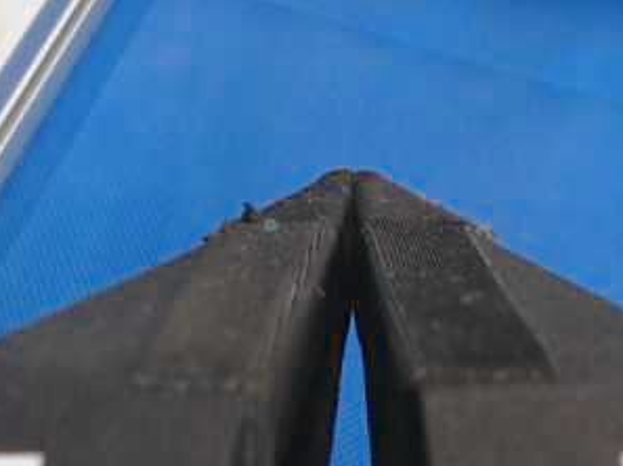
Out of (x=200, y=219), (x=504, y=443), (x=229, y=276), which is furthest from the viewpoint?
(x=200, y=219)

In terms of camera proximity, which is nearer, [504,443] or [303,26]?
[504,443]

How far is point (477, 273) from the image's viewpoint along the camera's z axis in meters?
0.104

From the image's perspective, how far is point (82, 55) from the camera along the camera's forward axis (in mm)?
289

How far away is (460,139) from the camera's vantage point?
0.929ft

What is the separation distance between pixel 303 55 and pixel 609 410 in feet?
0.745

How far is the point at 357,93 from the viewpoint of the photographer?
289mm

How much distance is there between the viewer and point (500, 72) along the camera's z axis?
294 millimetres

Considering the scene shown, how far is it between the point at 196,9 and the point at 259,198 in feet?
0.179

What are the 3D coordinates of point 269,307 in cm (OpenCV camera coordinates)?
(-0.3, 0.5, 9.6)

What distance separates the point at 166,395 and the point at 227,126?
0.209m

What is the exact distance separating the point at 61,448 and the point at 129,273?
0.621 ft

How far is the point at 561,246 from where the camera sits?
0.269 m

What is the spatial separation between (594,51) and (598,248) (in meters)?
0.054

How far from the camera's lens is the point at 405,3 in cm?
30.5

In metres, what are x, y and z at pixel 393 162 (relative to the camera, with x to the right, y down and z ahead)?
(0.017, -0.015, 0.278)

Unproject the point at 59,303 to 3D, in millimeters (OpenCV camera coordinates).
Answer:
(-48, 13, 254)

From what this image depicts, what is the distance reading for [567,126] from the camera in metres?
0.287

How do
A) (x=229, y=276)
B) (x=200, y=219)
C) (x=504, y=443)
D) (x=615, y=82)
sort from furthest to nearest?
(x=615, y=82), (x=200, y=219), (x=229, y=276), (x=504, y=443)

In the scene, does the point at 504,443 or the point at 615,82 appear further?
the point at 615,82

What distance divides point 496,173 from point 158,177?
2.76 inches

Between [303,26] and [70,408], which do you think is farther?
[303,26]

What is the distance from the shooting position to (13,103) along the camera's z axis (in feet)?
0.881
